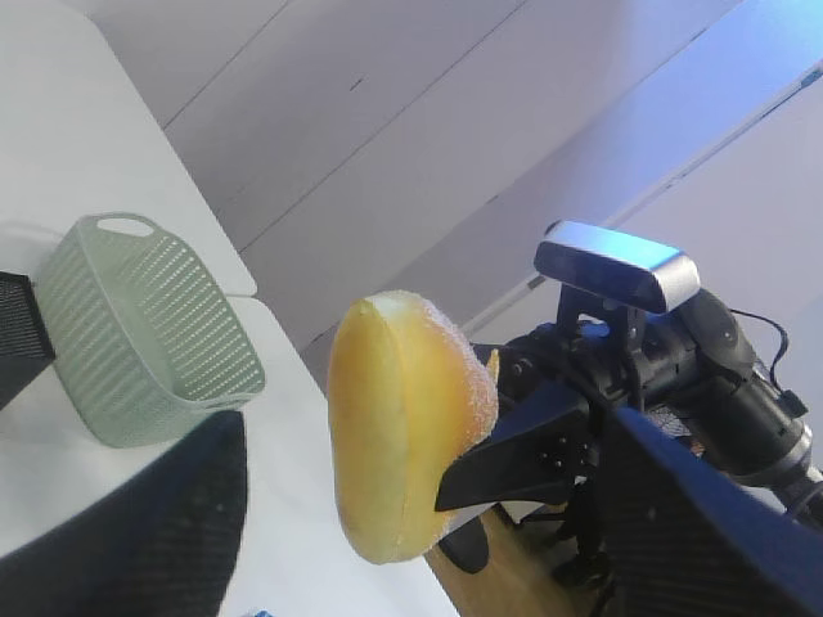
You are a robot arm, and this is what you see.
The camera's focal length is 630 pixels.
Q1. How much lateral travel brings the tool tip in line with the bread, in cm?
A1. left: 0.3 cm

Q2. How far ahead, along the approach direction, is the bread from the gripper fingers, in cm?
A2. 11.8 cm

